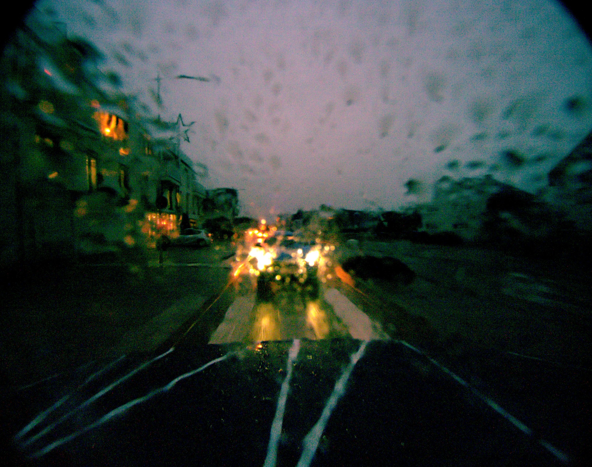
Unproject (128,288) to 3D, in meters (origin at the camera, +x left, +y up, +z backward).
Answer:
(4.62, -1.44, -5.68)

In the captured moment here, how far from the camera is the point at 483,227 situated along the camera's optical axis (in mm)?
27282

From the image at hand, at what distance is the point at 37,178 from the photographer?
873 centimetres

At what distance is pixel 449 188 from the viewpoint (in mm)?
31393

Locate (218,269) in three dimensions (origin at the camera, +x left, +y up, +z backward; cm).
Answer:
(318, -137, -842)

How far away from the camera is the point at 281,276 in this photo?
537 cm

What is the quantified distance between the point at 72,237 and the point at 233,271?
8919 mm

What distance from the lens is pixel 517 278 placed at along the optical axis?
253 inches

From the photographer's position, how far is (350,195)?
301 inches

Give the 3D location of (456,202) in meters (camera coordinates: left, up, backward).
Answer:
(-23.29, 4.82, -30.40)

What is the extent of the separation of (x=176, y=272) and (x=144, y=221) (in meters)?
12.0

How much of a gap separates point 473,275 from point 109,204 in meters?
16.3

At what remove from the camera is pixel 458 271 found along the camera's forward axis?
7.79m

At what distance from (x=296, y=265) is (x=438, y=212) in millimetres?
36122

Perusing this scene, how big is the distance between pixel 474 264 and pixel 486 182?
31.9 m

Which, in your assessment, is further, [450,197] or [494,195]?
[450,197]

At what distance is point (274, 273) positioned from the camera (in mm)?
5398

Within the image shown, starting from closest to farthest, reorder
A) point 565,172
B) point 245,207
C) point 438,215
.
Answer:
1. point 565,172
2. point 438,215
3. point 245,207

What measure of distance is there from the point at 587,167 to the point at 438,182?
47.3ft

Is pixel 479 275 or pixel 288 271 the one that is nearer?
pixel 288 271

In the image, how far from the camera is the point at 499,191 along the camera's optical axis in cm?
2820

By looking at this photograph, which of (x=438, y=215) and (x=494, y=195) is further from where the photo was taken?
(x=438, y=215)

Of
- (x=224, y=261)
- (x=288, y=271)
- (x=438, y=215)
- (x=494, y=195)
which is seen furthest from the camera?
(x=438, y=215)
